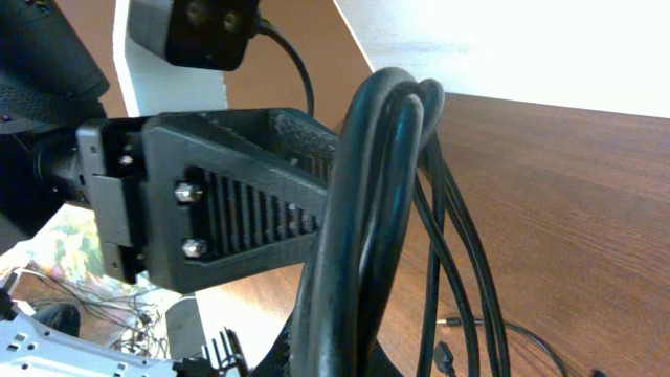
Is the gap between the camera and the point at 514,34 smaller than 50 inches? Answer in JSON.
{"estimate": true}
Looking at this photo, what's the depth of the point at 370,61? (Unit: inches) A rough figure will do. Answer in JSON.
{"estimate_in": 41}
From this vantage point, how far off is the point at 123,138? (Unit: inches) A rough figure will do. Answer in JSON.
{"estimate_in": 5}
